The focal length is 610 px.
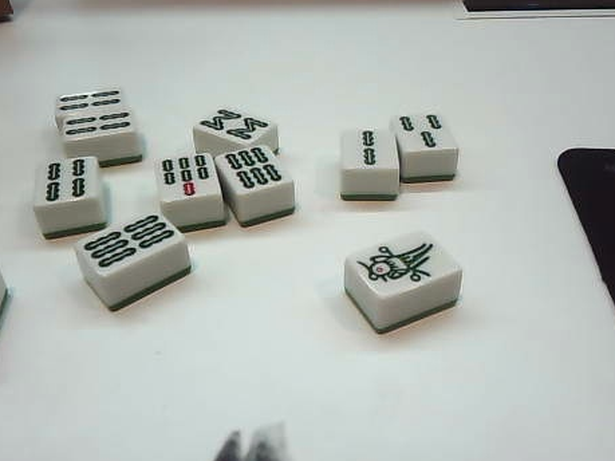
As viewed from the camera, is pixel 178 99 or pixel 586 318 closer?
pixel 586 318

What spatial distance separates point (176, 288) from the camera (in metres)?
0.295

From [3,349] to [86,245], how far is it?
0.187ft

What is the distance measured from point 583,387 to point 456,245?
9.5 centimetres

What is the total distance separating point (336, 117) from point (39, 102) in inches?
8.96

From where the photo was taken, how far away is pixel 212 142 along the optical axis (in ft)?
1.224

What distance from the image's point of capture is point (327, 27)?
562 millimetres

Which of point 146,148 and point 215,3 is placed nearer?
point 146,148

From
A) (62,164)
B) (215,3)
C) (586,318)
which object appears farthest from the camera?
(215,3)

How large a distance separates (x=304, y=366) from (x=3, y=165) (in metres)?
0.257

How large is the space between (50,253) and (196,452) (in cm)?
15.0

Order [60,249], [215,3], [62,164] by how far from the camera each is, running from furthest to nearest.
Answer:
[215,3] → [62,164] → [60,249]

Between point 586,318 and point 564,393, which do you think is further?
point 586,318

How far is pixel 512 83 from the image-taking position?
0.458 metres

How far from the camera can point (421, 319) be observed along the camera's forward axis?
274 mm

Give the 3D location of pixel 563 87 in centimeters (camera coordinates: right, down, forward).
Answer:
(18.8, -10.5, 44.9)

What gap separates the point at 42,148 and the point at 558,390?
0.344 meters

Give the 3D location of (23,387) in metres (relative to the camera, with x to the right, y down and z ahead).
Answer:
(-0.117, 0.065, 0.252)

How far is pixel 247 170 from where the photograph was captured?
0.335 metres

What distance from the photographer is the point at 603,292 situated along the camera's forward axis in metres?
0.284

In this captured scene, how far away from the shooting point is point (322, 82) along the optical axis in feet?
1.546

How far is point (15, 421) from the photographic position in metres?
0.240

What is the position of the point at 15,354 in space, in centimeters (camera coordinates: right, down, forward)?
(-12.8, 5.4, 26.7)
